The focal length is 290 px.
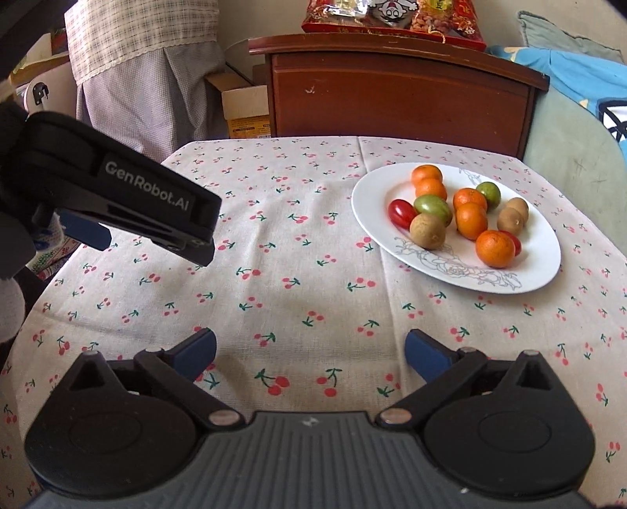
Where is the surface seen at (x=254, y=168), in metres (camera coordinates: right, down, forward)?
(-0.068, -0.117, 0.341)

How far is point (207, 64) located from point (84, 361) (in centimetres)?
68.7

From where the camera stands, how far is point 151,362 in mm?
78

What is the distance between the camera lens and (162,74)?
0.435m

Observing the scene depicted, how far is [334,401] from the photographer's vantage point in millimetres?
129

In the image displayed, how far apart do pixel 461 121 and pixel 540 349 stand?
389 millimetres

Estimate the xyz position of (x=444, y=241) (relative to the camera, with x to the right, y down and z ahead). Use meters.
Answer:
(0.108, -0.018, 0.216)

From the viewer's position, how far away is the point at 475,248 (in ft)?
0.629

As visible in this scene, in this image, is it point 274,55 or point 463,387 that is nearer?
point 463,387

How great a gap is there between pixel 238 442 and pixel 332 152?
0.368m

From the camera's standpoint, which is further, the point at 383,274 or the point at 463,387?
the point at 383,274

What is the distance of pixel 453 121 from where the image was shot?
389mm

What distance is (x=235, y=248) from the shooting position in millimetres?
225

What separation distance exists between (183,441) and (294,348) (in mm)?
110

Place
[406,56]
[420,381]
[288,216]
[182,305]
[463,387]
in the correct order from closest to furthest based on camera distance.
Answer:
1. [463,387]
2. [420,381]
3. [182,305]
4. [288,216]
5. [406,56]

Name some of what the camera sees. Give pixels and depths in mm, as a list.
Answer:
- dark wooden cabinet (400, 94): 380 mm
- biggest (427, 231): 193 mm
- red cherry tomato (402, 212): 221 mm
- cherry-print tablecloth (298, 251): 221 mm
- white oval plate (537, 270): 176 mm

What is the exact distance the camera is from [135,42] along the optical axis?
0.374 meters

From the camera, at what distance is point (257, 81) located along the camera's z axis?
750mm
